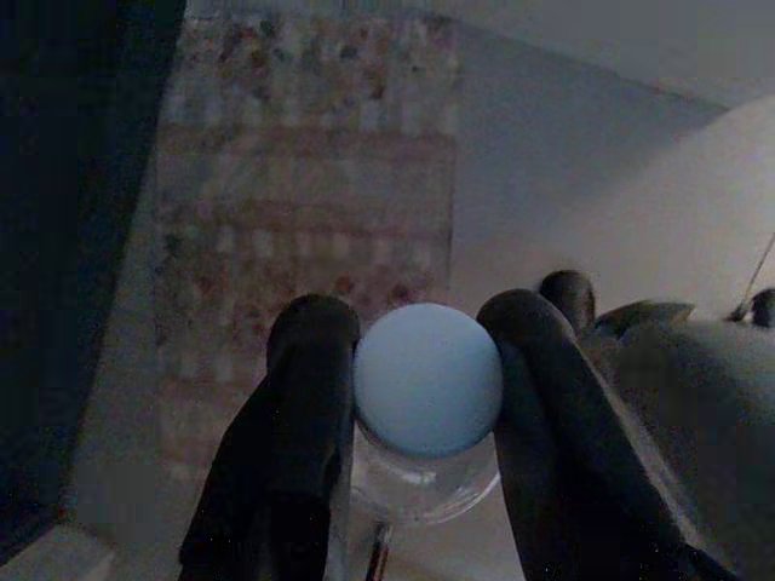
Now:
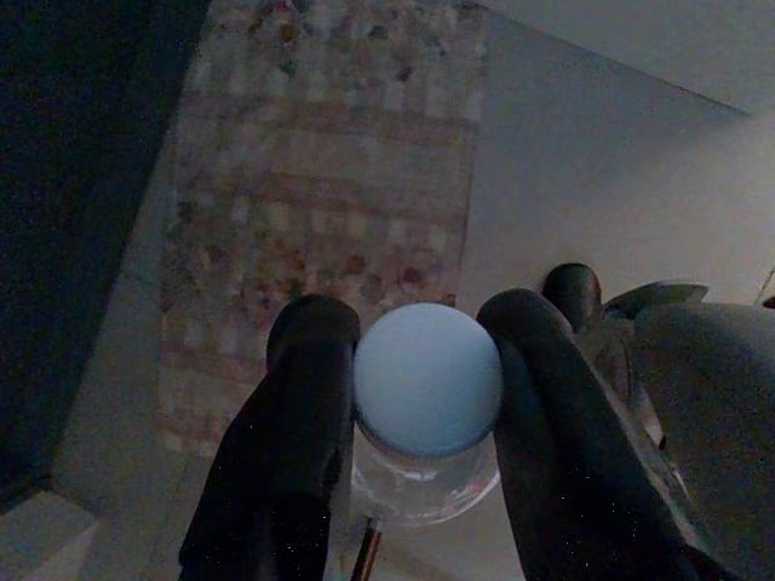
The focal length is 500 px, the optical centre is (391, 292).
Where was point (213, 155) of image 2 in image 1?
[195, 187]
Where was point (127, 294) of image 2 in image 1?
[122, 330]
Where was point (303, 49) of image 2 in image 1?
[275, 74]
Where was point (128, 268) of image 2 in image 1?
[121, 303]
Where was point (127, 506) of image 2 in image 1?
[140, 535]
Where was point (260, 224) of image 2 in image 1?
[247, 252]
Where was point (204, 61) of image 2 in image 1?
[177, 93]
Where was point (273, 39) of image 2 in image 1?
[244, 66]
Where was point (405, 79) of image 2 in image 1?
[378, 97]
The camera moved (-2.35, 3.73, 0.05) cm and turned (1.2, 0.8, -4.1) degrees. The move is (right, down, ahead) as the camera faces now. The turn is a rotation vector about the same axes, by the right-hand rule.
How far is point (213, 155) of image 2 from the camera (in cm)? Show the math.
Same point in image 1: (195, 187)
Lens distortion: small
Without the rotation = (195, 187) rotated by (-1.2, -0.8, 4.1) degrees = (195, 183)
Parallax in y = 183 - 155 = 28 px
Pixels from centre = 183 - 292 = -109 px
Depth = (focal length · move down - pixels from centre · move ahead) / parallax = (500 · 3.73 - (-109) · 0.05) / 28 = (1865 - (-5.45)) / 28 = 1870.45 / 28 = 66.8 cm
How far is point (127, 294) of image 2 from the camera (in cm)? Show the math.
Same point in image 1: (122, 330)
Lens distortion: small
Without the rotation = (122, 330) rotated by (-1.2, -0.8, 4.1) degrees = (110, 321)
Parallax in y = 321 - 294 = 27 px
Pixels from centre = 321 - 292 = 29 px
Depth = (focal length · move down - pixels from centre · move ahead) / parallax = (500 · 3.73 - 29 · 0.05) / 27 = (1865 - 1.45) / 27 = 1863.55 / 27 = 69.0 cm
